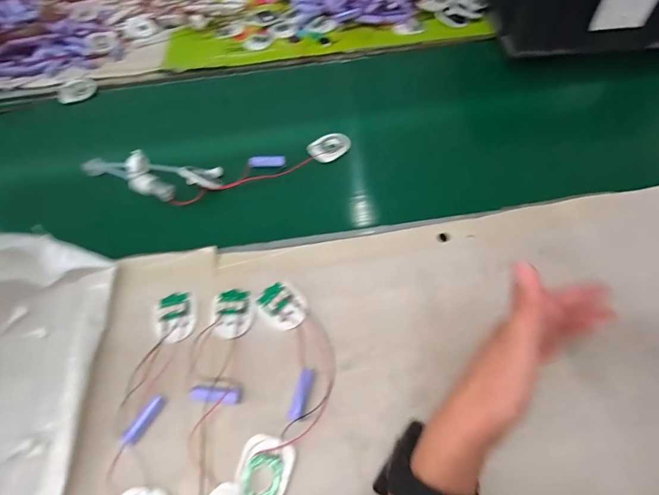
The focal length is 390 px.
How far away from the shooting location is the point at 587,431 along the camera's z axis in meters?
0.355

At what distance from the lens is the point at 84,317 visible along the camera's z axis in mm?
424

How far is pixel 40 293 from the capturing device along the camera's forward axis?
46.4 cm

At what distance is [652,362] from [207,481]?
45.5 centimetres

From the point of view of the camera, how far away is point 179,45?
0.787 metres

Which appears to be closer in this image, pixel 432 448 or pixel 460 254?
pixel 432 448

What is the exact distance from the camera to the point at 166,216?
0.816 meters

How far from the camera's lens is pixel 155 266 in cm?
48.4

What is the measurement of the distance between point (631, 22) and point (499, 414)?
74.5cm

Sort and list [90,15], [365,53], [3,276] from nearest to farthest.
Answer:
[3,276], [365,53], [90,15]

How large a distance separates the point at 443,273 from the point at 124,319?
380 mm

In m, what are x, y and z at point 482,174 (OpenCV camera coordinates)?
(0.358, -0.172, 0.907)

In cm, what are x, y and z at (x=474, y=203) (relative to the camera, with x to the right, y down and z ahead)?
(34.8, -10.5, 92.8)

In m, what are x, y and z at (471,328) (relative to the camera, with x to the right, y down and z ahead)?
(0.156, 0.089, 0.424)

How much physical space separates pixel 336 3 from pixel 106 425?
33.40 inches

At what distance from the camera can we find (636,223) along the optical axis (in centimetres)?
47.3

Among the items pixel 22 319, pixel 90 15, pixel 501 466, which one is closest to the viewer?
pixel 501 466

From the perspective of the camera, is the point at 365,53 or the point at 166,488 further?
the point at 365,53

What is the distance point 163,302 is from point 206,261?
69mm

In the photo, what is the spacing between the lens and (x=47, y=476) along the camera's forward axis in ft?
1.163

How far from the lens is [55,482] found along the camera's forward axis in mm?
348

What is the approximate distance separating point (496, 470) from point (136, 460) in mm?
332

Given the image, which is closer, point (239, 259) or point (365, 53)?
point (239, 259)
